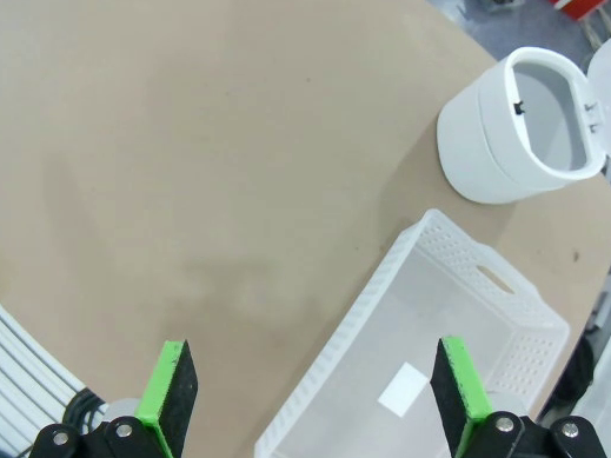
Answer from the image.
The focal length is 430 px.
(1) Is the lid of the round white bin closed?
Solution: No, the lid of the round white bin is open.
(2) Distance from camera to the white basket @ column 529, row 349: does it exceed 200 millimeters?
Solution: Yes
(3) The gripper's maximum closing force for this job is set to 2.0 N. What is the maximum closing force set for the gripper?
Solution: The maximum closing force is set to 2.0 N.
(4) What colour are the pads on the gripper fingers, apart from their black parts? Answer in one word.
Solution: Green
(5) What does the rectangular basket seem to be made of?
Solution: It seems to be made of plastic.
